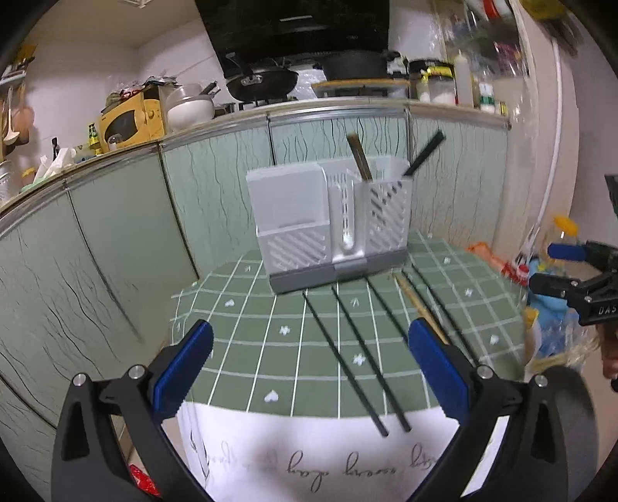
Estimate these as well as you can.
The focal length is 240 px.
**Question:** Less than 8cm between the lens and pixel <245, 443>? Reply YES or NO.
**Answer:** NO

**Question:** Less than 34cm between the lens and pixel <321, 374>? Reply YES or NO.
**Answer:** YES

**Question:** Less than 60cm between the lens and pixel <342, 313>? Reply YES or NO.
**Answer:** YES

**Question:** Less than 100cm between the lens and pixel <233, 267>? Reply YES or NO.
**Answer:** YES

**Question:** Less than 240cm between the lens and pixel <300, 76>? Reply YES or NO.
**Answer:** YES

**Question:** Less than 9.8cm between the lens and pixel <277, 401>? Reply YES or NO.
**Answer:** NO

